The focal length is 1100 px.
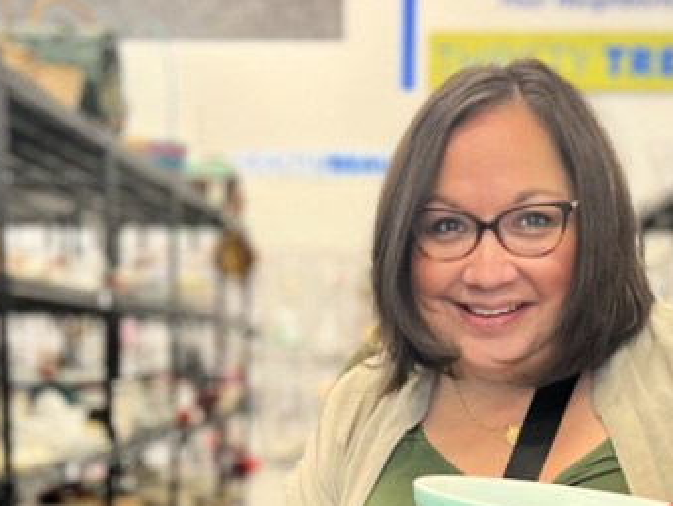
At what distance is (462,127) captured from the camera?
1080 millimetres

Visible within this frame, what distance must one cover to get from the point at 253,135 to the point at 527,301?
18.9 ft

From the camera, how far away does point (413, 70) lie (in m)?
6.60

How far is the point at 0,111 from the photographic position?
112 inches

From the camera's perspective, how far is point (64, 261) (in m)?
3.49

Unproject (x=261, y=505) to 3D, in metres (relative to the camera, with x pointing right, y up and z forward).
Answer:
(-0.44, -1.51, 6.64)

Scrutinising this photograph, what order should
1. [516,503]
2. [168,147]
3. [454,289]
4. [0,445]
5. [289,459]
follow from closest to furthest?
[516,503] < [454,289] < [0,445] < [168,147] < [289,459]

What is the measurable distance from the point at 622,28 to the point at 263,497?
3478 millimetres

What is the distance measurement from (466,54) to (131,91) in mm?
1979

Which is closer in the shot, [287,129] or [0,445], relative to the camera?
[0,445]

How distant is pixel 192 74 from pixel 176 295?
2.19 meters

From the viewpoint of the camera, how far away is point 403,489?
1133 mm

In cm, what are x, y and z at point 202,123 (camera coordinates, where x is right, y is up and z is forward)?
(-76, 75, 677)

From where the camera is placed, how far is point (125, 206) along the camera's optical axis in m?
5.42

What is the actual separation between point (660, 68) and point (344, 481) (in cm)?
562

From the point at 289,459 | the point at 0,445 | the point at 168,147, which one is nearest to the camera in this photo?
the point at 0,445

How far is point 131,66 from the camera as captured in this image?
6850 mm

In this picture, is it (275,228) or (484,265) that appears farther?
(275,228)

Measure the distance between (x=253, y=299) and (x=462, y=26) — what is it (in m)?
2.02

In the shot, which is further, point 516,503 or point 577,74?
point 577,74

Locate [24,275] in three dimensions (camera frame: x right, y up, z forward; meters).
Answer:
(-0.82, -0.07, 3.11)

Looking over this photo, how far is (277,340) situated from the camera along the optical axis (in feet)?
21.6

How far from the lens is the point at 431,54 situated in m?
6.57
